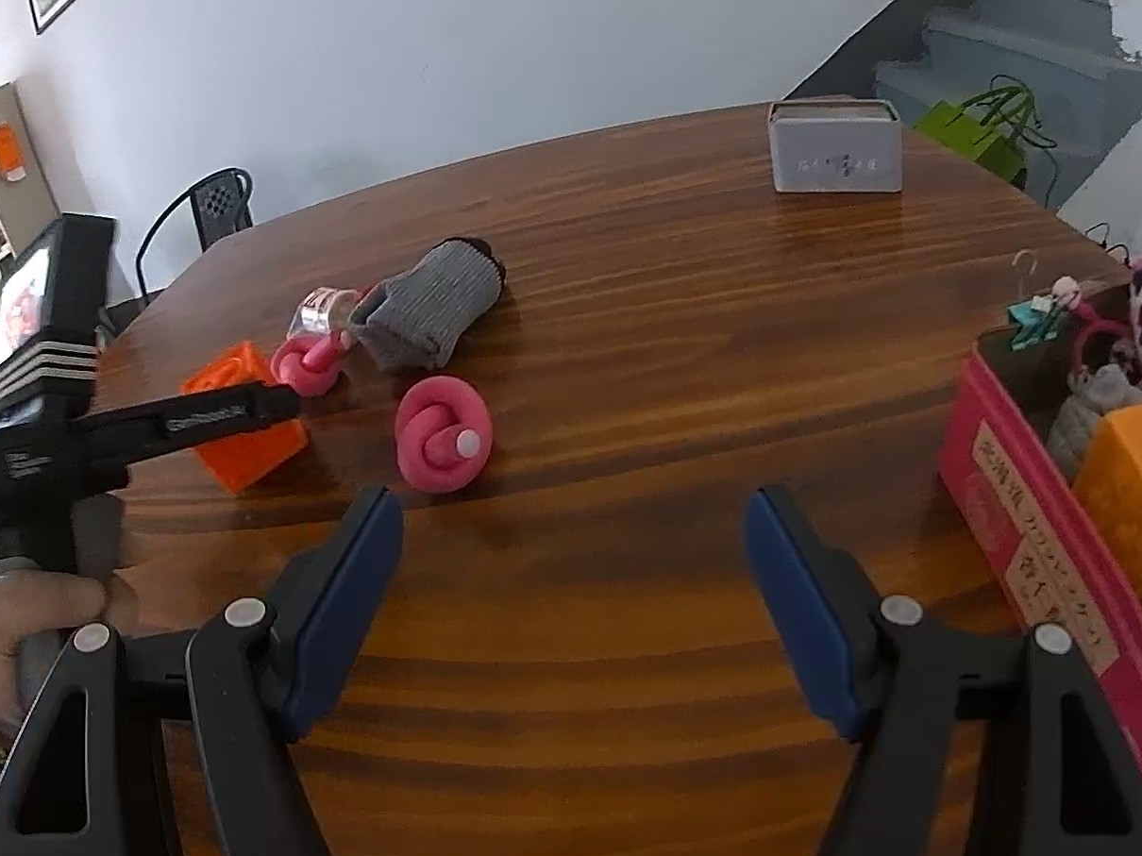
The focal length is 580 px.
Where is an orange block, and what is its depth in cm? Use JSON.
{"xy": [240, 458], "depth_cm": 26.2}
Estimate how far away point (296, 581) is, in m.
0.083
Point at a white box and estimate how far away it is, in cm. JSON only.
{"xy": [843, 142], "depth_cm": 39.0}
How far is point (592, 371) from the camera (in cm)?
29.8
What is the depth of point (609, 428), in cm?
25.8
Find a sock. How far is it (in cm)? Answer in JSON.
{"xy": [412, 317], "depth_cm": 30.9}
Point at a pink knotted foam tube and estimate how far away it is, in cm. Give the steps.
Location: (444, 432)
Endpoints: (395, 437), (492, 431)
Apparent size = sqrt((492 - 395)^2 + (437 - 431)^2) = 97 px
True size: about 4.3 cm
Depth = focal length * true size / apparent size = 580 * 4.3 / 97 = 25.7 cm
